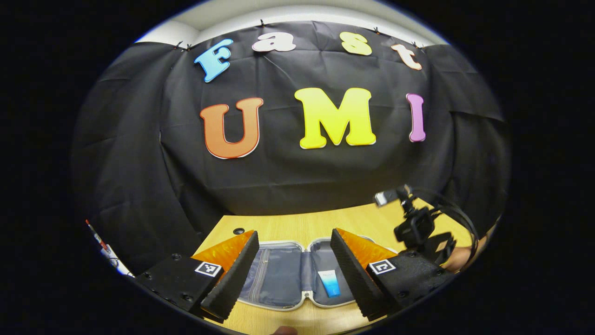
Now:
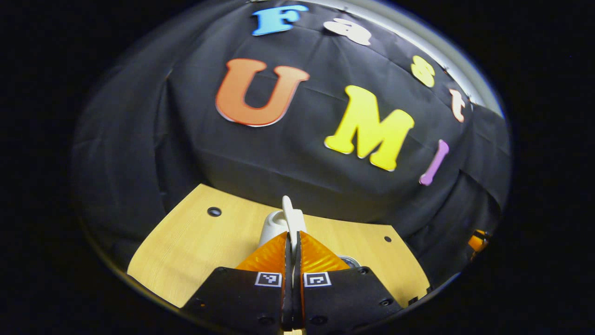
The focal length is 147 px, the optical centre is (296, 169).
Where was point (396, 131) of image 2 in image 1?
[357, 108]
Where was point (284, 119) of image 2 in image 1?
[261, 141]
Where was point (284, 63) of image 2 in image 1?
[240, 97]
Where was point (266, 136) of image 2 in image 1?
[255, 160]
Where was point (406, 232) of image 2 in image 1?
[433, 194]
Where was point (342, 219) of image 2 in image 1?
[357, 205]
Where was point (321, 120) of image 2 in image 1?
[289, 129]
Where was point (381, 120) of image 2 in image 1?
[337, 105]
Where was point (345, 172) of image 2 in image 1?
[331, 162]
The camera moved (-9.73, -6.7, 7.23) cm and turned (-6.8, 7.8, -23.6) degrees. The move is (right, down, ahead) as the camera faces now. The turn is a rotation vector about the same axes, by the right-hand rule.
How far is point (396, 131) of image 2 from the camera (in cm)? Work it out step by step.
Match in image 1: (357, 108)
Lens distortion: too large to triangulate
Depth ~ 45.4 cm
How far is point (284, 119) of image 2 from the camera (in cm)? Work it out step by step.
Match in image 1: (261, 141)
Lens distortion: too large to triangulate
Depth ~ 44.0 cm
